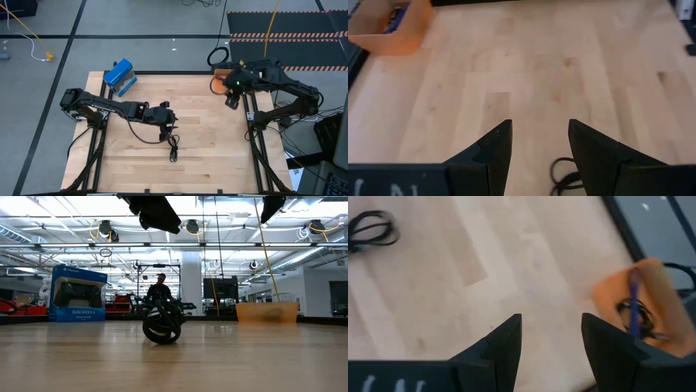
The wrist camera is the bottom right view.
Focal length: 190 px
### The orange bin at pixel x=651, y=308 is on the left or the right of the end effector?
Right, that's it.

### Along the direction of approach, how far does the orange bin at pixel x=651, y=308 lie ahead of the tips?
Roughly 26.7 centimeters.

